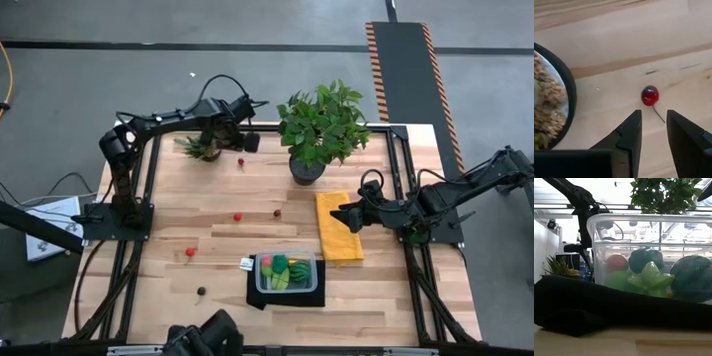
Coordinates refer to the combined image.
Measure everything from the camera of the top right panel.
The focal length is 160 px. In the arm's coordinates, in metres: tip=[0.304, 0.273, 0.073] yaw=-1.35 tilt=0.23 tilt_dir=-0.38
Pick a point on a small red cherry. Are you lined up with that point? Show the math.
Small red cherry: pixel (649, 95)
Where the gripper would land: (643, 96)
Gap right in the picture ≈ 0.007 m
Gap up in the picture ≈ 0.001 m
Picture right, in the arm's axes = (cos(yaw), sin(yaw)) = (cos(-1.35), sin(-1.35)) = (0.219, -0.976)
Picture up, in the arm's axes = (-sin(yaw), cos(yaw)) = (0.976, 0.219)
Move = gap right × picture right + gap up × picture up = 0.007 × (0.219, -0.976) + 0.001 × (0.976, 0.219) = (0.003, -0.007) m
New position = tip + move = (0.304, 0.273) + (0.003, -0.007) = (0.307, 0.266) m
Length of the move = √(0.003² + (-0.007)²) = 0.008 m
Lined up (within 0.02 m)? 0.008 < 0.02, so yes
